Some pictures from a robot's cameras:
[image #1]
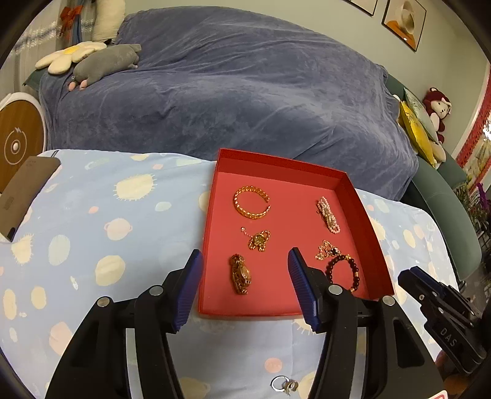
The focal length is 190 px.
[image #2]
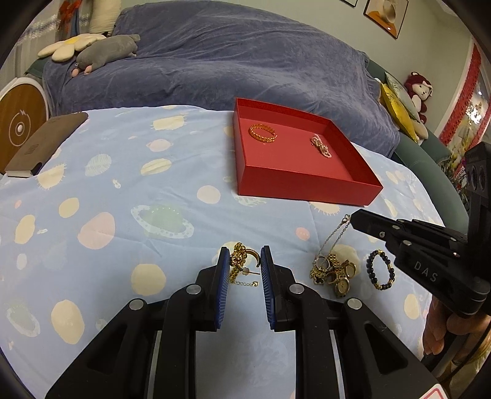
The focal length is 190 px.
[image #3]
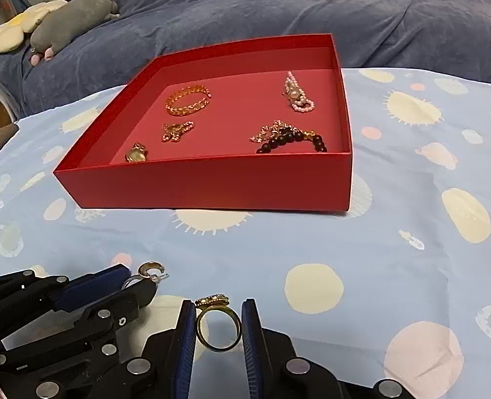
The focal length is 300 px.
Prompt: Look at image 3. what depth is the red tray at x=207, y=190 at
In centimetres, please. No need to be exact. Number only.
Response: 21

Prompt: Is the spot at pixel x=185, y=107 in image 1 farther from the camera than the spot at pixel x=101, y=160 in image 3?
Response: Yes

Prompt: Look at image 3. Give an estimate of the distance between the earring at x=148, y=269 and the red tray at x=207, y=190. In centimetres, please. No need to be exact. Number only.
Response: 7

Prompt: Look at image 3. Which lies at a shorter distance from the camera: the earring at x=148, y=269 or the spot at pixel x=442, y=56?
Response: earring at x=148, y=269

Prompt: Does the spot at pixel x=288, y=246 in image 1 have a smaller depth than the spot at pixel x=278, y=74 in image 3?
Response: Yes

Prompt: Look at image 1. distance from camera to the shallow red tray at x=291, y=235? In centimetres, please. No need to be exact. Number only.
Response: 27

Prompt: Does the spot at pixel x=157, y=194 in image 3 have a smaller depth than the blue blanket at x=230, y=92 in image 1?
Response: Yes

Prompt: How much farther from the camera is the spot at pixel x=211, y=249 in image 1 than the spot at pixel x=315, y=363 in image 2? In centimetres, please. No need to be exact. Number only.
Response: 19

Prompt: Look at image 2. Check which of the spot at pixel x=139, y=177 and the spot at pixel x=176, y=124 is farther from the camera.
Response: spot at pixel x=176, y=124

